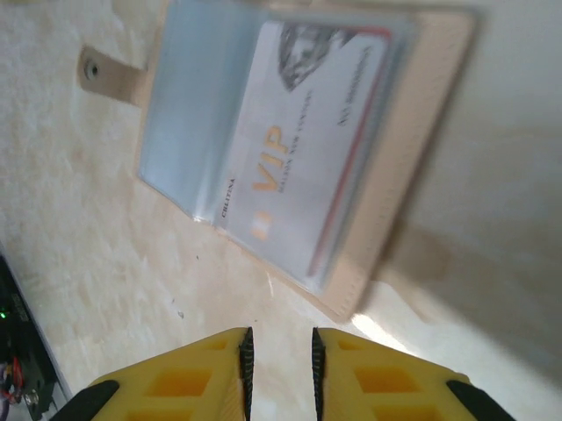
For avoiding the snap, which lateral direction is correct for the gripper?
right

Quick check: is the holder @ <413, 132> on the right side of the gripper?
yep

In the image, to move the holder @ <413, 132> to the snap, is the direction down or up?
up

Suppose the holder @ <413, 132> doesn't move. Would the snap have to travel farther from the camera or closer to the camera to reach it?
closer

